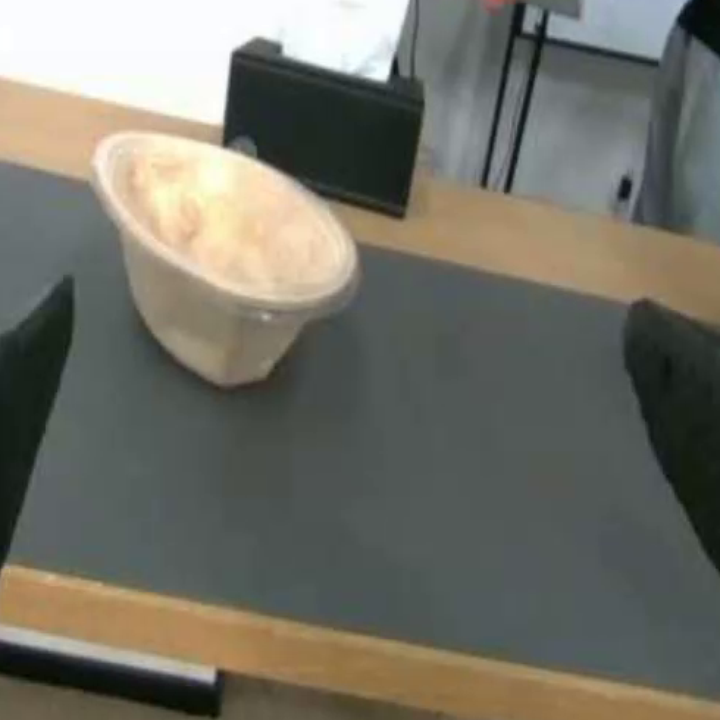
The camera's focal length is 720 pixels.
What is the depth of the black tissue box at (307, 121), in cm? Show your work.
Actual size: about 19.7 cm
Edge pixels: (226, 99), (416, 151)
Size in the image = sqrt((416 - 226)^2 + (151 - 99)^2) = 197 px
Depth = focal length * actual size / size in the image = 720 * 19.7 / 197 = 72.0 cm
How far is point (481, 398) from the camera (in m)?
0.472
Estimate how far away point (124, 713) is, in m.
1.195
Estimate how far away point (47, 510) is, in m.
0.314
